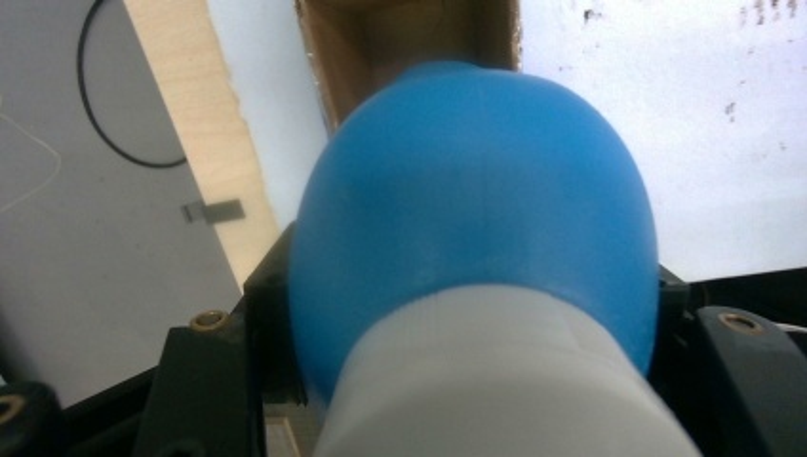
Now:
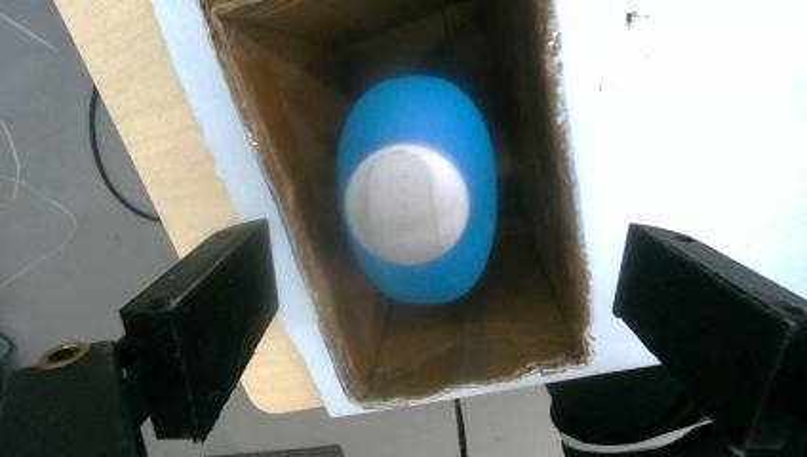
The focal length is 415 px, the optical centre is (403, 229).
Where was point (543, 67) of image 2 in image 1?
[510, 48]
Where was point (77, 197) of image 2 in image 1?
[61, 135]
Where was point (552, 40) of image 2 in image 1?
[517, 32]
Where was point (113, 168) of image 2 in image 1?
[100, 109]
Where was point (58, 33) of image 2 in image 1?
out of view
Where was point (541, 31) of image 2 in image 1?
[509, 26]
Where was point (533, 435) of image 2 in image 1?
hidden
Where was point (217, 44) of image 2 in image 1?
[300, 13]
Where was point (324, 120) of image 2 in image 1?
[350, 74]
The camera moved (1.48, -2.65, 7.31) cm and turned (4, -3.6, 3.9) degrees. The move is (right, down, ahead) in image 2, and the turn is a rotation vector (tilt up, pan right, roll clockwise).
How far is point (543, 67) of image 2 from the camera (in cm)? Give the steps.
Same point in image 1: (510, 48)
Lens distortion: small
Without the rotation = (510, 48) rotated by (-4, 3.6, -3.9) degrees = (523, 71)
Disparity in x = 523 - 543 = -20 px
Pixels from centre = 523 - 403 = 120 px
Depth = (focal length * move right - pixels from centre * move ahead) / disparity = (415 * 1.48 - 120 * 7.31) / (-20) = (614.2 - 877.2) / (-20) = -263 / (-20) = 13.2 cm
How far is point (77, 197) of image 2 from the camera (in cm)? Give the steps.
Same point in image 1: (61, 135)
Lens distortion: small
Without the rotation = (61, 135) rotated by (-4, 3.6, -3.9) degrees = (102, 190)
Disparity in x = 102 - 77 = 25 px
Pixels from centre = 102 - 403 = -301 px
Depth = (focal length * move right - pixels from centre * move ahead) / disparity = (415 * 1.48 - (-301) * 7.31) / 25 = (614.2 - (-2200.31)) / 25 = 2814.51 / 25 = 112.6 cm
